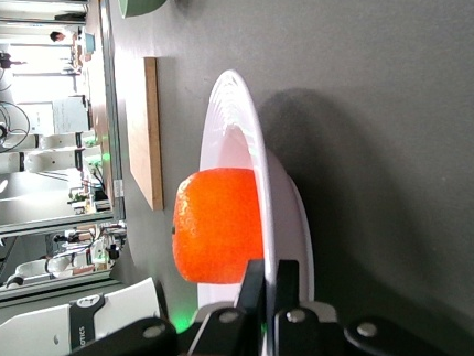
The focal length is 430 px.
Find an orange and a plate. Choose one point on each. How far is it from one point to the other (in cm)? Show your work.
Orange: pixel (216, 211), depth ~ 20.6 cm
Plate: pixel (234, 141), depth ~ 25.1 cm
Difference across the image ~ 3.3 cm
Depth difference = 25.1 - 20.6 = 4.5 cm
Distance = sqrt(difference across the image**2 + depth difference**2) = sqrt(3.3**2 + 4.5**2) = 5.6 cm
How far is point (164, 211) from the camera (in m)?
0.655
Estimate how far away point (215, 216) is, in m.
0.205
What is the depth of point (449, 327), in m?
0.147
